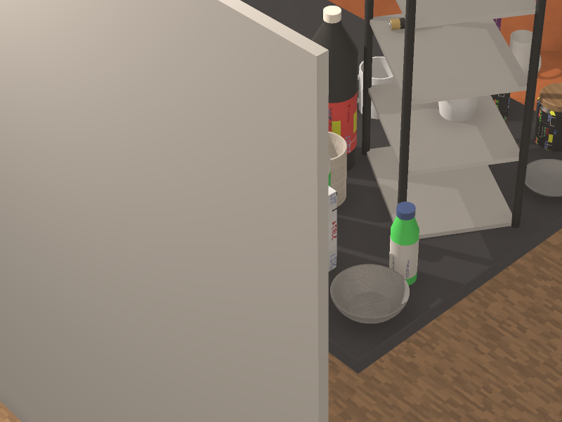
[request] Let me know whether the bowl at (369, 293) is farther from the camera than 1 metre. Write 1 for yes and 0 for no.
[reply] 1
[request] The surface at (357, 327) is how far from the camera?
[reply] 2.13 metres.
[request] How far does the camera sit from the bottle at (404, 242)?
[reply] 2.14 metres.
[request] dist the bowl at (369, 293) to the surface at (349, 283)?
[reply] 0.04 metres.
